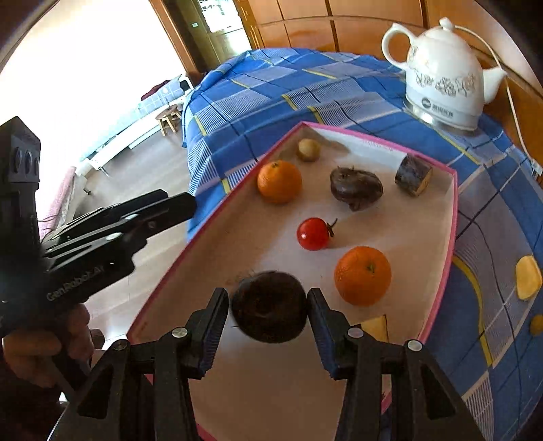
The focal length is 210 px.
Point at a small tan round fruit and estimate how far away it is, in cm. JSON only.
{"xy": [308, 152], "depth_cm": 20.6}
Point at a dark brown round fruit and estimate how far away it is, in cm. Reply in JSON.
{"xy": [268, 305], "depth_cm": 10.3}
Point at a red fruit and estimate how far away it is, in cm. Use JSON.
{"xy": [314, 233], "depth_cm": 15.2}
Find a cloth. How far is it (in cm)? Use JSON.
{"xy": [257, 95], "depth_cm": 38.2}
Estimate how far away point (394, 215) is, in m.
0.162
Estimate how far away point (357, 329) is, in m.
0.076
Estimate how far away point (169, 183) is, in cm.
128.1
